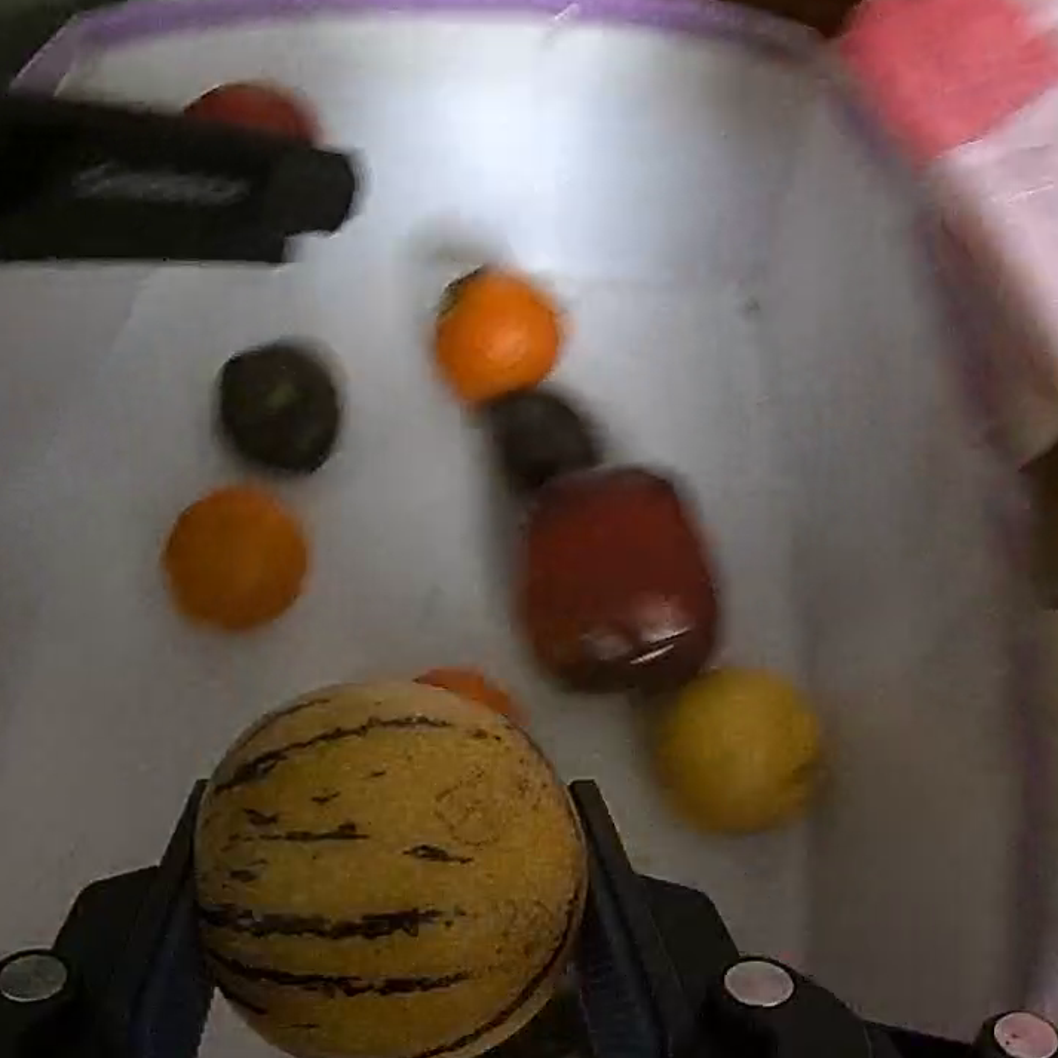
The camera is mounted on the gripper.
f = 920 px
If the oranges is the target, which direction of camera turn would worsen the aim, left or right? right
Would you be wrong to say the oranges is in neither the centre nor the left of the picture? yes
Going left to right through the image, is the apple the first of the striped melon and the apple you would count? no
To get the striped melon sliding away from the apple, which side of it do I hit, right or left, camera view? right
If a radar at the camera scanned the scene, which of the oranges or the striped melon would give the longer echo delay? the oranges
